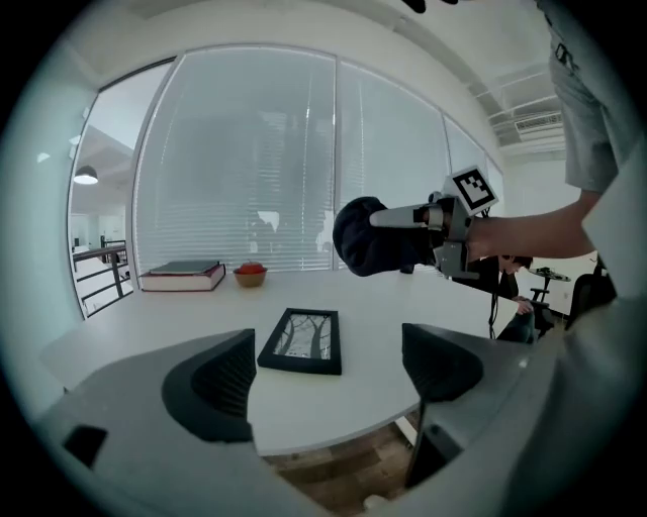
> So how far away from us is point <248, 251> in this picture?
0.673m, roughly.
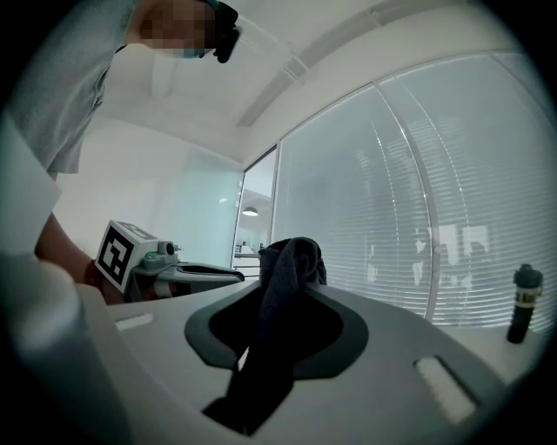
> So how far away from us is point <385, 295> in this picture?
0.440m, roughly.
